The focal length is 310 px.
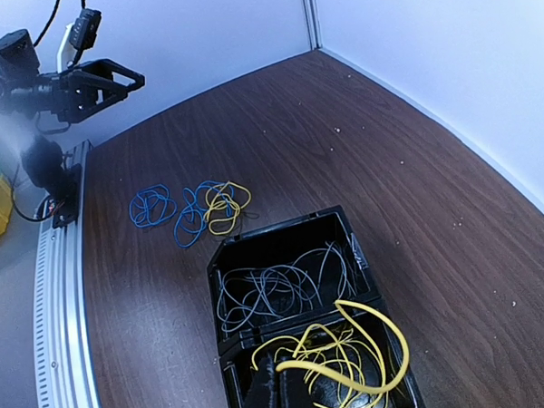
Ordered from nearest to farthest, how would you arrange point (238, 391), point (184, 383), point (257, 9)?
point (238, 391), point (184, 383), point (257, 9)

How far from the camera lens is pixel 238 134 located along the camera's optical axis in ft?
1.97

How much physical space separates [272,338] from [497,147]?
1.571 ft

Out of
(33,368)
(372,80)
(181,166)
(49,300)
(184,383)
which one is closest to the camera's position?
(184,383)

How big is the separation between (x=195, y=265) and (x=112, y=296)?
14.6 cm

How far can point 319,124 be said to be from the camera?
57.4 cm

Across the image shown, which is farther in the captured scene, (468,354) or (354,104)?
(354,104)

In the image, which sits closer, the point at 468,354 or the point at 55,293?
the point at 468,354

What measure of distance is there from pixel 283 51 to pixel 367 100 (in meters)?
0.37

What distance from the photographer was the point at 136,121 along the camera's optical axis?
2.572 ft

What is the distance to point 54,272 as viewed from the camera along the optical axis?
463 millimetres

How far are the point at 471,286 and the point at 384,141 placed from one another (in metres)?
0.29

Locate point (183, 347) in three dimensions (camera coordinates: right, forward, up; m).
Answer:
(-0.112, 0.350, -0.182)

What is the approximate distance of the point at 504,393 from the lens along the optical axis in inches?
9.04

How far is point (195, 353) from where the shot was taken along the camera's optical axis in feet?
1.12

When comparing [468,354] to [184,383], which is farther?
[184,383]

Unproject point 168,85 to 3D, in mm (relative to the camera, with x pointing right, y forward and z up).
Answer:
(-280, 757, 319)

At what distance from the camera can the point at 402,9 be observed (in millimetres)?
480

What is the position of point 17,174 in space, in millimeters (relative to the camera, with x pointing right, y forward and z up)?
(-735, 675, 88)

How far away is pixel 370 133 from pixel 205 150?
316mm

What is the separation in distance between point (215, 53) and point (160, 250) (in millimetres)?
564

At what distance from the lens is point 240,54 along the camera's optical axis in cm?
78.7

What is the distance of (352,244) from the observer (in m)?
0.31
